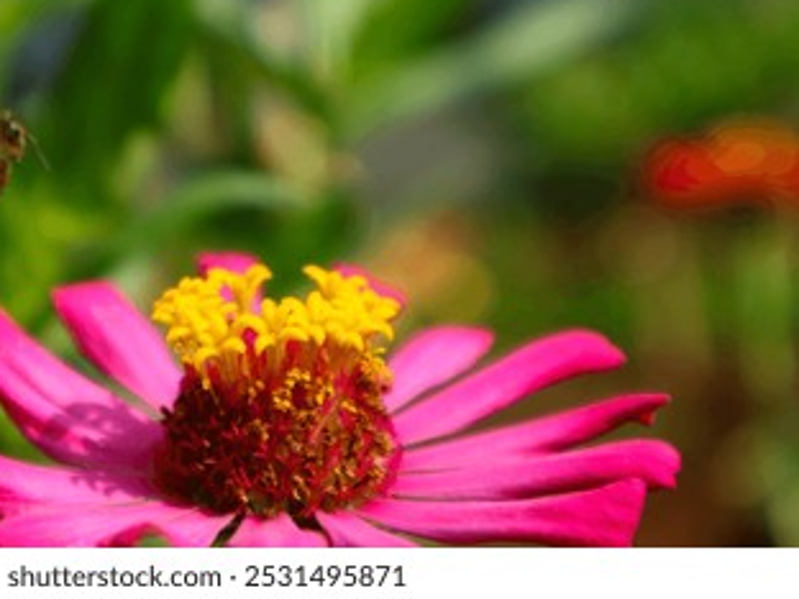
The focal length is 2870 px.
What's the range from the camera to the pink zinnia flower at (293, 426)? Answer: 22 cm
What width must the gripper clear to close on the red-brown disc florets at (277, 395)? Answer: 2 cm
Is the pink petal at (521, 518) or the green leaf at (492, 57) the nearer one? Answer: The pink petal
Report the point-to-point distance between the pink zinnia flower at (293, 426) and the green leaf at (492, 57). Answer: 15 cm
